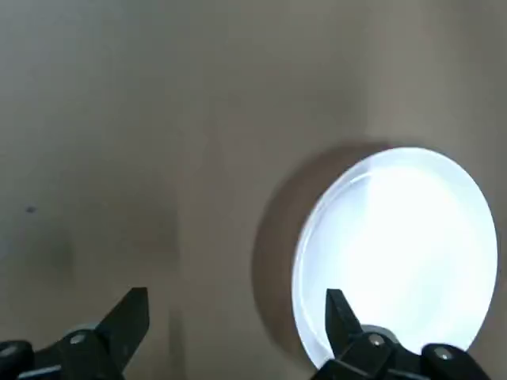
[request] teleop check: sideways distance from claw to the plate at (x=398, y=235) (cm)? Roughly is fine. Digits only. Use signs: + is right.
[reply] +12
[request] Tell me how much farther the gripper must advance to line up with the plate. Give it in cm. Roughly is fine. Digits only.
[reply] 9
